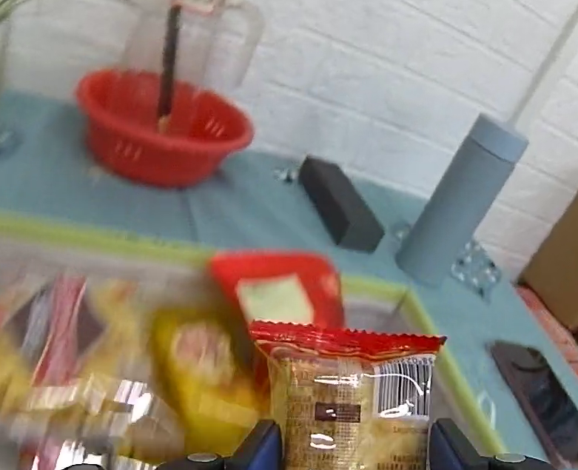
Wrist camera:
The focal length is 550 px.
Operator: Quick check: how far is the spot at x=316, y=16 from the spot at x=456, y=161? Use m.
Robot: 0.241
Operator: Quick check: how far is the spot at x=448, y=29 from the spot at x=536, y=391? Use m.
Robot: 0.452
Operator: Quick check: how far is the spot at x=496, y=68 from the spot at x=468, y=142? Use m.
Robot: 0.239
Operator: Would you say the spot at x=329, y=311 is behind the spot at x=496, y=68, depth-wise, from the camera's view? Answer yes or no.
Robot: No.
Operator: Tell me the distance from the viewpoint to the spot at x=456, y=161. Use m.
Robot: 0.538
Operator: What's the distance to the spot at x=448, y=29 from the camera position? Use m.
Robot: 0.648
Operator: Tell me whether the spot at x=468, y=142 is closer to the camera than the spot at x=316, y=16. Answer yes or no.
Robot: Yes.
